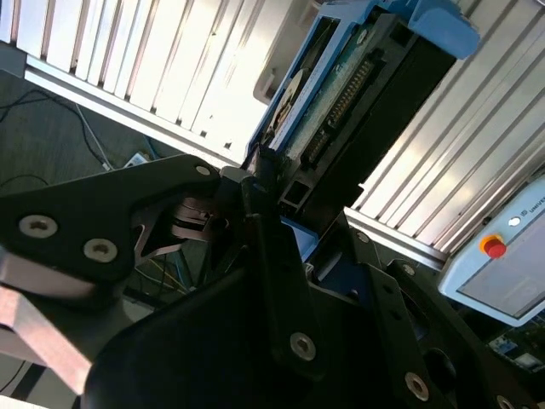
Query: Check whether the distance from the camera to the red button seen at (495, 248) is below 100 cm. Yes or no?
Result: yes
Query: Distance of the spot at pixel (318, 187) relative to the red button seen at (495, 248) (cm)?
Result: 53.0
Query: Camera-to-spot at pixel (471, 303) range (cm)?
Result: 61.5
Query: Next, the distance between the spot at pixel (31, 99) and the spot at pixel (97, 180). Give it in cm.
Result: 161.2
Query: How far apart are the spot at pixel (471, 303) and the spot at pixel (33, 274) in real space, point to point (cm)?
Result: 71.1
